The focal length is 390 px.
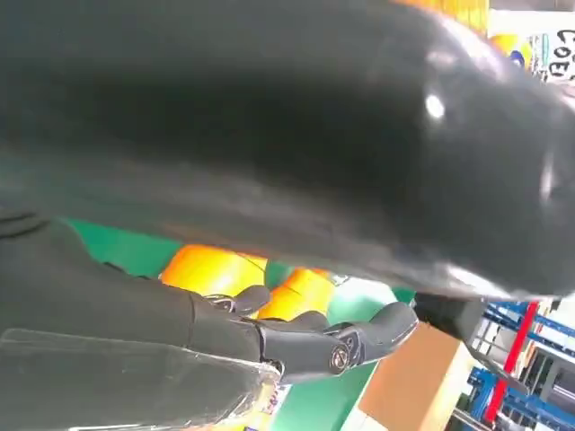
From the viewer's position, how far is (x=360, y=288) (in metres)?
0.578

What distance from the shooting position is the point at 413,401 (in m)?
0.698

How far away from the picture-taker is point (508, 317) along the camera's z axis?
2529 millimetres

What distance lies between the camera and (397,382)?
724mm

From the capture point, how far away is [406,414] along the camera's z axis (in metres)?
0.694

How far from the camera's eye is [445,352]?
715 millimetres

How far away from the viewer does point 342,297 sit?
54.0 cm

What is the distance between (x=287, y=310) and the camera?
0.381 meters
